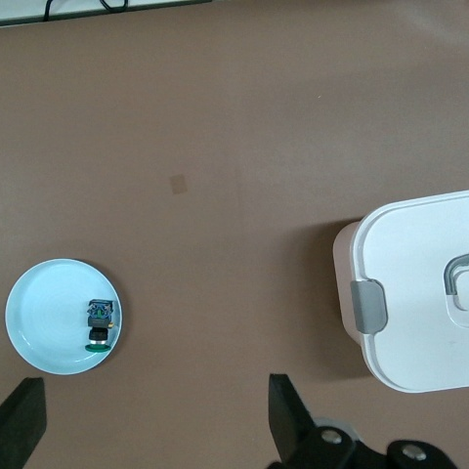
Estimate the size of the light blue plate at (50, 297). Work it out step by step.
Physical size ~ 18.3 cm
Edge pixels: (63, 259), (63, 374)
Apparent size = 374 - 259 = 115 px
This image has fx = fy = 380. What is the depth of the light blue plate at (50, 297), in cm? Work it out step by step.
Distance = focal length * physical size / apparent size = 380 * 18.3 / 115 = 60.5 cm
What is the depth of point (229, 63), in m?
0.60
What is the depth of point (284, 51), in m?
0.59
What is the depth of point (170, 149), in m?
0.60
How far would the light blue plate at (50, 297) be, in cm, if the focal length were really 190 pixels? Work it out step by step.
Distance = focal length * physical size / apparent size = 190 * 18.3 / 115 = 30.2 cm
